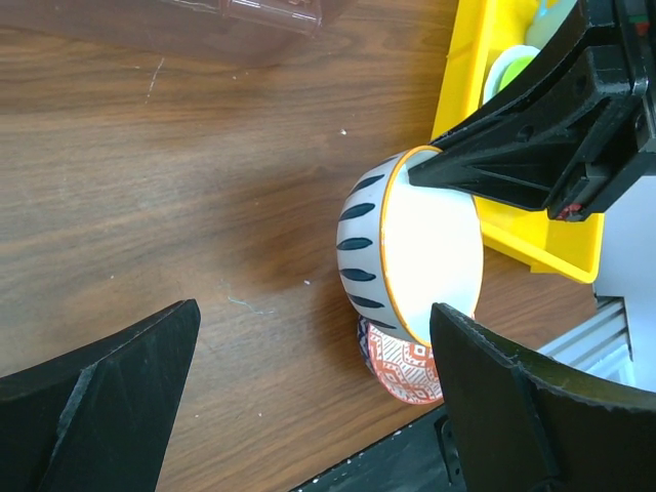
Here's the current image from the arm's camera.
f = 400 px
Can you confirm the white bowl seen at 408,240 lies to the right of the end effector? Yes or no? yes
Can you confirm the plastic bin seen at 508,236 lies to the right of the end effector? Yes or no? yes
